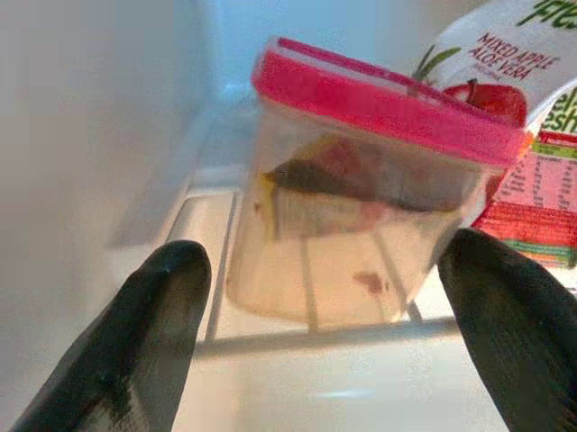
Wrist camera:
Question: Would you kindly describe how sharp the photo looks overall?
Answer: The photo looks rather soft and blurry, with little fine detail.

Question: What's the camera depth reading for the spot at (453, 258) in inches? Tell me briefly.
Answer: Close to 3.6 inches.

Question: Pick the nearer of the spot at (551, 298) and the spot at (518, 236). Tell me briefly.
Answer: the spot at (551, 298)

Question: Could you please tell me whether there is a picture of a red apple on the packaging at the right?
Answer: Yes, the packaging at the right shows a red apple.

Question: Please verify whether the lens is less than 4.7 inches from the spot at (489, 255). Return a boolean.
Answer: true

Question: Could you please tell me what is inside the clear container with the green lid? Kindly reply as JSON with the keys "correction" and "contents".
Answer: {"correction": "The clear container's lid is pink, not green.", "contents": "Something with yellowish, reddish and dark brown patches, which I can't identify for certain."}

